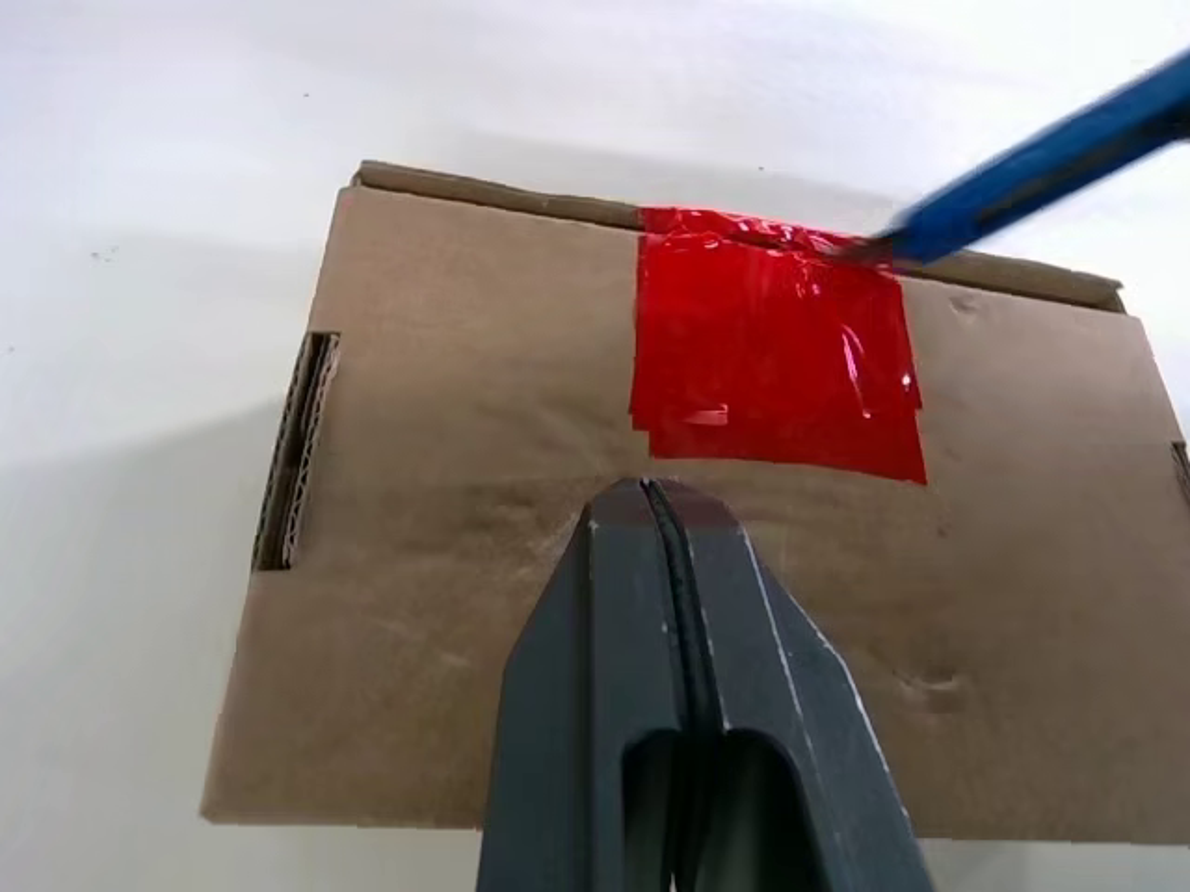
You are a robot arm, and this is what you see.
### Find the red tape. Give the pixel, then the depth in millimetres.
(774, 342), 122mm

